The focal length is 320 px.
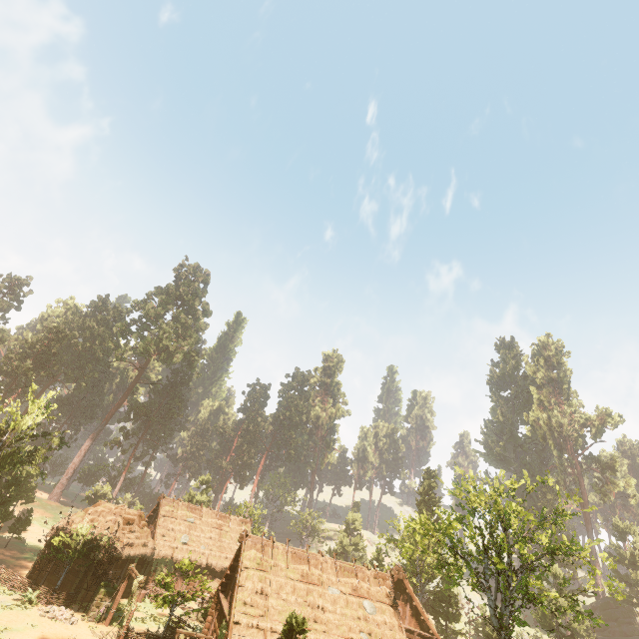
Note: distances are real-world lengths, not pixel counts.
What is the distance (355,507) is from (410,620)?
148 ft

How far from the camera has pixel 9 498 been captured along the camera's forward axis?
1280 inches

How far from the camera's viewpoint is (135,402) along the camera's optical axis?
63.4 m

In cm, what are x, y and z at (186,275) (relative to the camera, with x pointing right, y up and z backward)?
(-3236, 1079, -7756)

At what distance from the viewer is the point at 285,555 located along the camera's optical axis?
23.4 meters

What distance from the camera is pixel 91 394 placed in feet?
221

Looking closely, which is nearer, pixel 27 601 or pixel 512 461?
pixel 27 601

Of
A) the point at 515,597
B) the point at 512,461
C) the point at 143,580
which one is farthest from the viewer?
the point at 512,461

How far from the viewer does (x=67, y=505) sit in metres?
57.4

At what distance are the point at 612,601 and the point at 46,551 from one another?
8170 cm

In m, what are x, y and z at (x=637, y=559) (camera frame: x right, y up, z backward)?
(50.51, -38.14, -50.75)

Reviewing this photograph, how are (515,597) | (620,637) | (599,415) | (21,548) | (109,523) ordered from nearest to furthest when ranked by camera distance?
(515,597), (109,523), (21,548), (620,637), (599,415)

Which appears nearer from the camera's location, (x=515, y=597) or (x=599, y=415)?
(x=515, y=597)

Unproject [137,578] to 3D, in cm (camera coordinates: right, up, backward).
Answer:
(-1307, -1859, -2292)

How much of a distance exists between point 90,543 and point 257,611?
1736 centimetres

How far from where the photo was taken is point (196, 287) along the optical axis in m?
74.8

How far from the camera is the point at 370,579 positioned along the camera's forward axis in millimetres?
24672

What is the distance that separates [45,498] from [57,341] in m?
27.0

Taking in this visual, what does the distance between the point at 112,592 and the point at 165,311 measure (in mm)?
57063

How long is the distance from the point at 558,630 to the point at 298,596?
4216cm

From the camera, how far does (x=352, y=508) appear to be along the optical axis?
7512 cm

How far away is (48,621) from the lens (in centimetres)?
2141

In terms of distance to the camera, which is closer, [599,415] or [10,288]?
[10,288]
